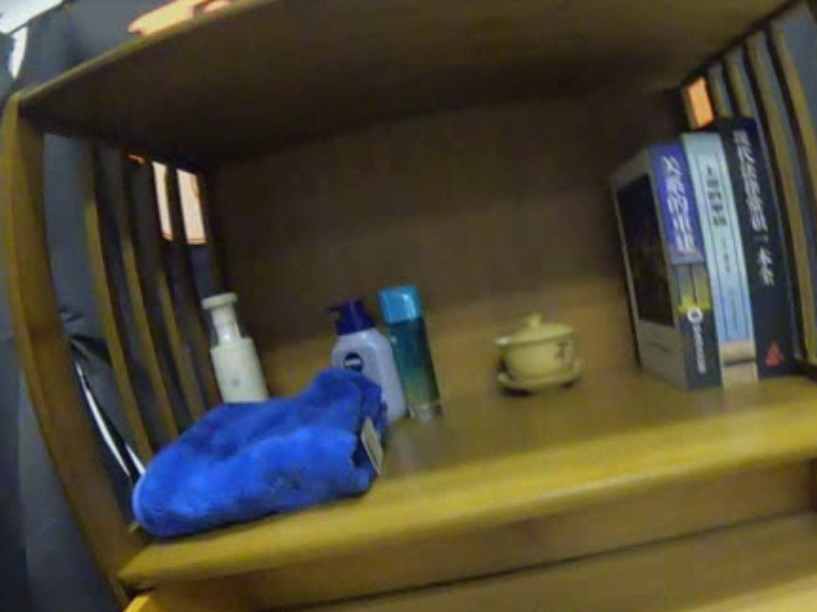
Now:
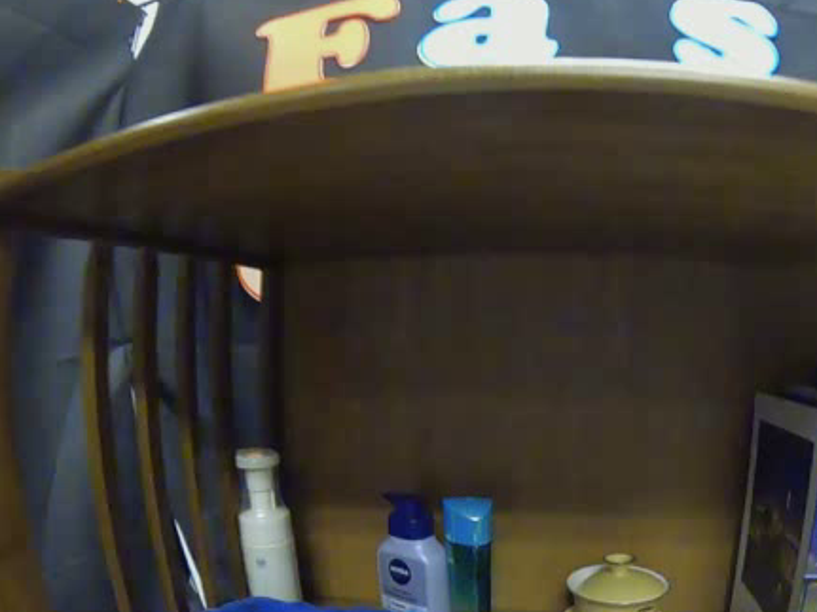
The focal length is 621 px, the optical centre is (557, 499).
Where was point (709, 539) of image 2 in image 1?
[604, 298]
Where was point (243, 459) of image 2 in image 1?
[208, 301]
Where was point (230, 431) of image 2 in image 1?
[195, 285]
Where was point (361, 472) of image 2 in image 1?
[306, 309]
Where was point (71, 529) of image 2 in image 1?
[45, 491]
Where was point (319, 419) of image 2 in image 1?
[263, 275]
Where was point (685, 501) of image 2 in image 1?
[576, 272]
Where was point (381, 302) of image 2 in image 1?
[296, 176]
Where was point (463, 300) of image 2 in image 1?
[360, 160]
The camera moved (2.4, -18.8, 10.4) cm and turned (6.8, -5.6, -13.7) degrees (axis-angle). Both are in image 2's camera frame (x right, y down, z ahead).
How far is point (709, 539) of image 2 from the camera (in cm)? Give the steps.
Same point in image 1: (604, 298)
Lens distortion: too large to triangulate
Depth ≈ 57.5 cm
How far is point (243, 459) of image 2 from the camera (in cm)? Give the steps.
Same point in image 1: (208, 301)
Lens distortion: too large to triangulate
Depth ≈ 46.2 cm
